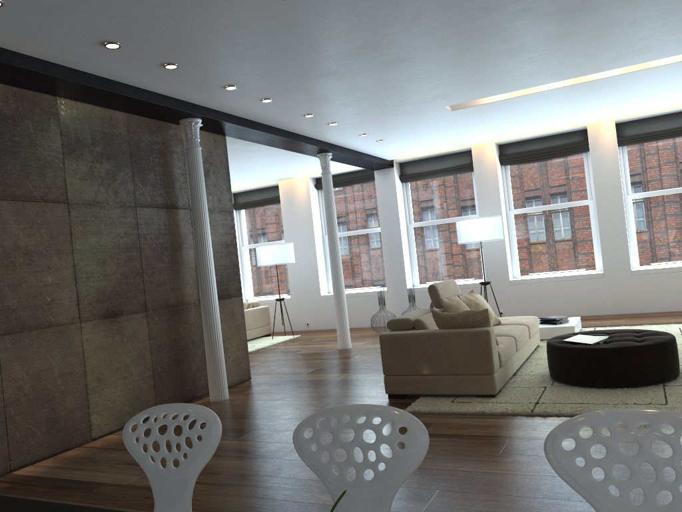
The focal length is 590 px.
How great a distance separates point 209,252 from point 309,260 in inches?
220

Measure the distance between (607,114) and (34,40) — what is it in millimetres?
7501

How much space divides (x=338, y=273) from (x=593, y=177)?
431 centimetres

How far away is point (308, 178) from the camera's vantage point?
1156 centimetres

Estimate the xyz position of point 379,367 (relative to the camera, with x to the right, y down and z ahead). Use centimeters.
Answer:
(46, 130, 695)

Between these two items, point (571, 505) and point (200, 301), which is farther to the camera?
point (200, 301)

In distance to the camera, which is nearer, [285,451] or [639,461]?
[639,461]

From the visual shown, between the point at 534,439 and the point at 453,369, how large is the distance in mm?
1261

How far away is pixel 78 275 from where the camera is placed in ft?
16.3

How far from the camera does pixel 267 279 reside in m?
12.5

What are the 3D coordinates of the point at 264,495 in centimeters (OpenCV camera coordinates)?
(-43, 136, 334)

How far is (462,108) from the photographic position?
23.9 ft

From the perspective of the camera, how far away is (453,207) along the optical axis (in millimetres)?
10664

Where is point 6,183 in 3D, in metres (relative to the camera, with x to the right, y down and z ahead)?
(-2.54, -0.55, 4.49)

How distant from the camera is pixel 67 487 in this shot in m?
3.86

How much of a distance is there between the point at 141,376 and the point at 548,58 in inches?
192

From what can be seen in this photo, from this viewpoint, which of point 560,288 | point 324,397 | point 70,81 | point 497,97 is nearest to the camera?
point 70,81

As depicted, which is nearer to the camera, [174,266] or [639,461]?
[639,461]

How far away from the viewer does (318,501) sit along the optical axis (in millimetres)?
3186

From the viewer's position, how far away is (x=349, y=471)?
3581mm

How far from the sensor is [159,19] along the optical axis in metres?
3.91

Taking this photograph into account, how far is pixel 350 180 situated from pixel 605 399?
24.8 ft

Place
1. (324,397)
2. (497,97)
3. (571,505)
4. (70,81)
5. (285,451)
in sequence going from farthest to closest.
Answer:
1. (497,97)
2. (324,397)
3. (70,81)
4. (285,451)
5. (571,505)
